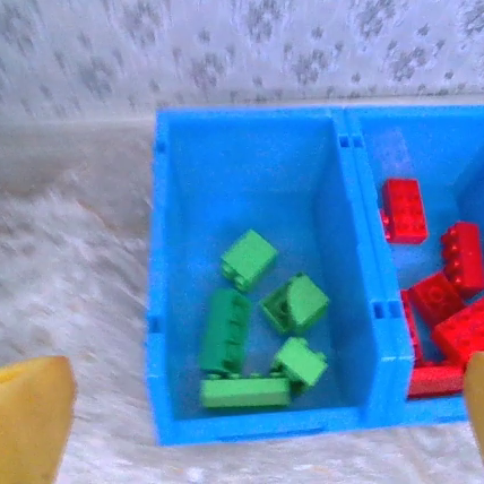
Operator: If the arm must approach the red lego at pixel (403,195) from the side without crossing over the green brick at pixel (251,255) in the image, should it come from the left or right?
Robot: Right
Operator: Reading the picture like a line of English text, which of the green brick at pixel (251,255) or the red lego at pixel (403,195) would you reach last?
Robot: The red lego
